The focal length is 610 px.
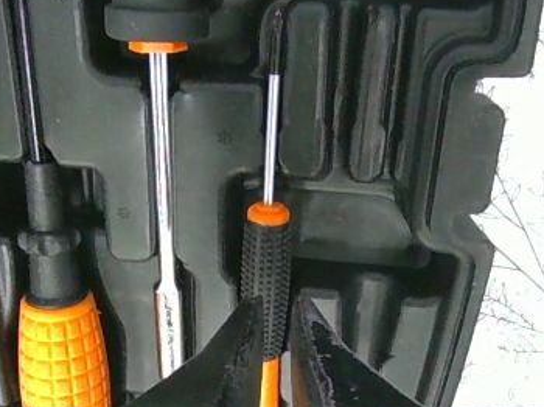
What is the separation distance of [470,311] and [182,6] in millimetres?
104

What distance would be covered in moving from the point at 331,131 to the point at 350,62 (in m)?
0.018

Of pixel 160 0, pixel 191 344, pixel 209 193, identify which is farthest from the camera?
pixel 191 344

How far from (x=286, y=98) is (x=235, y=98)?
0.042 ft

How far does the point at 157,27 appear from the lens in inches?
5.52

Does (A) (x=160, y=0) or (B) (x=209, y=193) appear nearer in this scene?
(A) (x=160, y=0)

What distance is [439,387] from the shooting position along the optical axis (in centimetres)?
17.1

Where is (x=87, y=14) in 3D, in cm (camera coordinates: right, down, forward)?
(-4.5, -4.6, 15.1)

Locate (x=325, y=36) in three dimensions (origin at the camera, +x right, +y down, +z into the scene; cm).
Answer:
(1.3, -3.9, 14.5)

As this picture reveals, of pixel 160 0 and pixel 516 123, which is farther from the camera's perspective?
pixel 516 123

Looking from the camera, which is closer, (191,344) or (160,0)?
(160,0)

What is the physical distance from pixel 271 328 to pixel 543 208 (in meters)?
0.088

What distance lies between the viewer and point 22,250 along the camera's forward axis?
0.181 meters

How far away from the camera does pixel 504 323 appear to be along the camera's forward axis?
0.639ft

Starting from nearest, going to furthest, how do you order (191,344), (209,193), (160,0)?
(160,0)
(209,193)
(191,344)

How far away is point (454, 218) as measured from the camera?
0.491 feet

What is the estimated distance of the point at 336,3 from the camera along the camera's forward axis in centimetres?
14.5

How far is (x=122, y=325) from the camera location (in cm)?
19.0

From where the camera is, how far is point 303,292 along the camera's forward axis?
0.563ft

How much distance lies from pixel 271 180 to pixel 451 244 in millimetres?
49

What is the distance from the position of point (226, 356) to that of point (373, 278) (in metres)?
0.085

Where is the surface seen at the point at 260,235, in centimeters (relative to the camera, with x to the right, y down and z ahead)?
(-0.3, 0.8, 16.0)

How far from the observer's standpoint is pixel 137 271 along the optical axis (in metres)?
0.180
